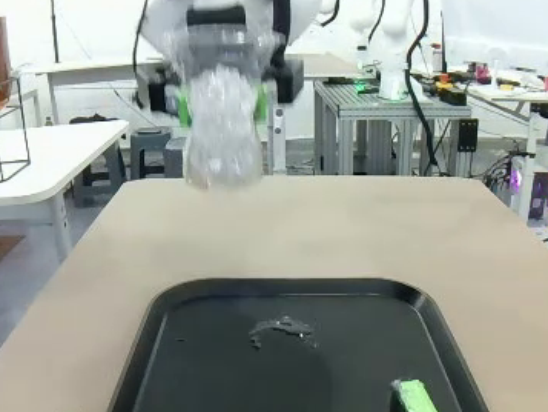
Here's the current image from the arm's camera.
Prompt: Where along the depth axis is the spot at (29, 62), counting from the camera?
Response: 138.3in.

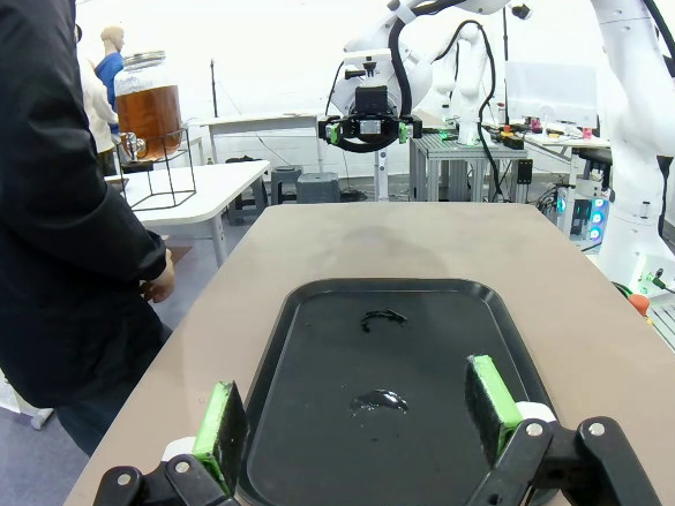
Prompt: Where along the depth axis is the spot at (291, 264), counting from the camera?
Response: 25.1in.

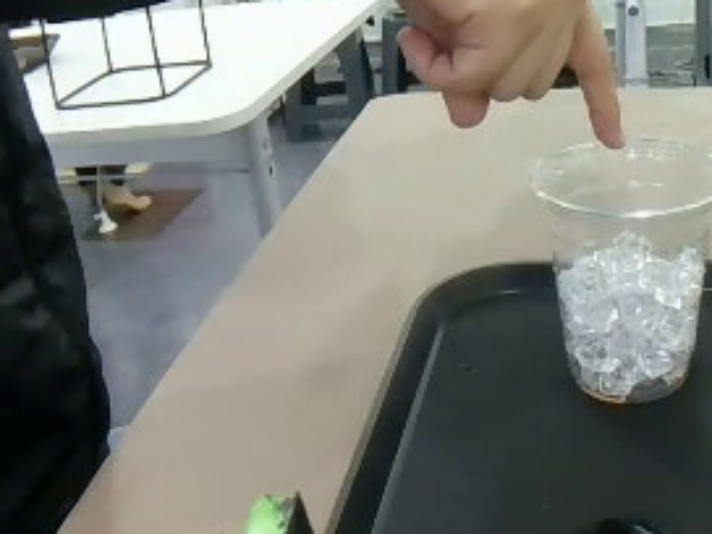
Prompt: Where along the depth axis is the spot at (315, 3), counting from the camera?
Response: 51.1in.

